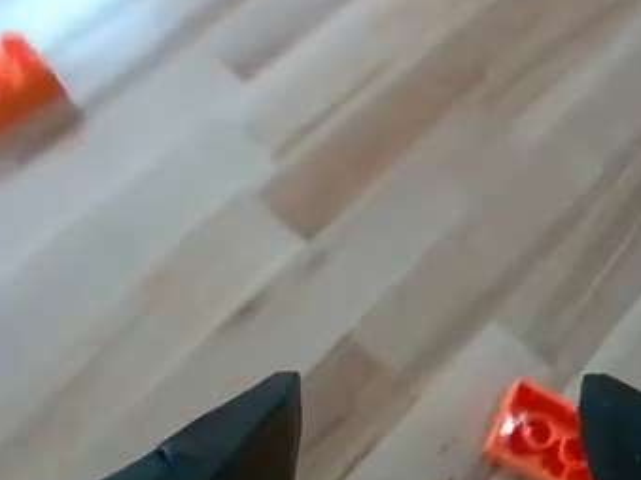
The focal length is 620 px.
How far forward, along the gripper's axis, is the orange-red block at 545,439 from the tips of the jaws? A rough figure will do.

11 cm

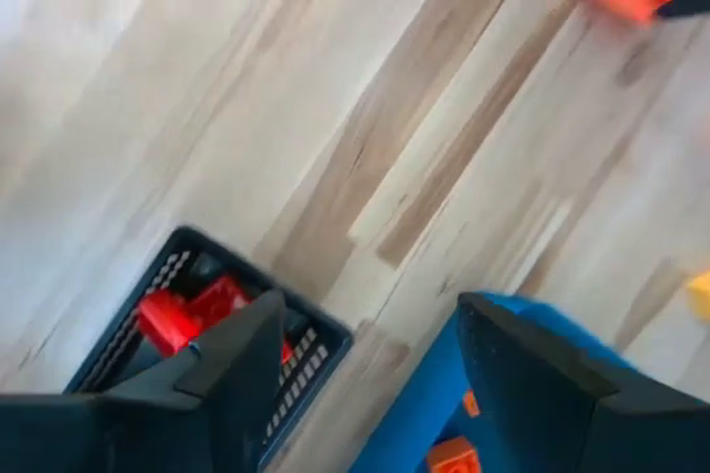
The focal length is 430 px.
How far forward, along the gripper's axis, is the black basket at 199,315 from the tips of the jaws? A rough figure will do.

13 cm

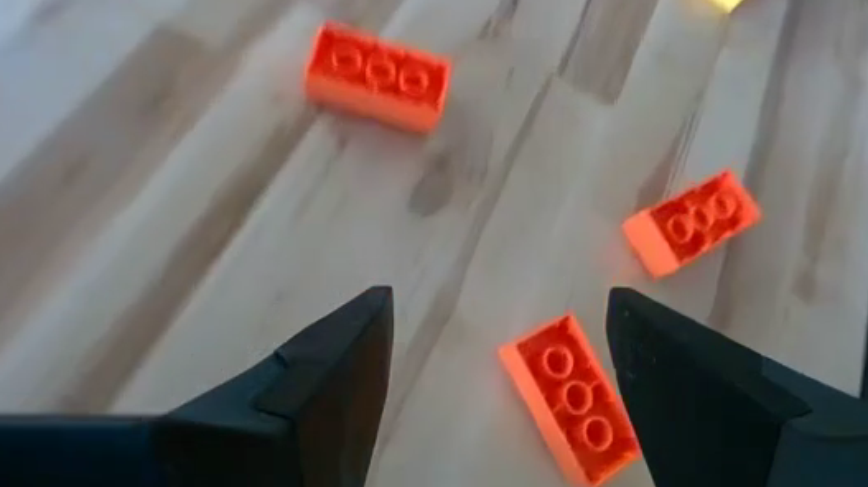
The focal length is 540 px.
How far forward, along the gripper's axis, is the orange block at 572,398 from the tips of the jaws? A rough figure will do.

9 cm

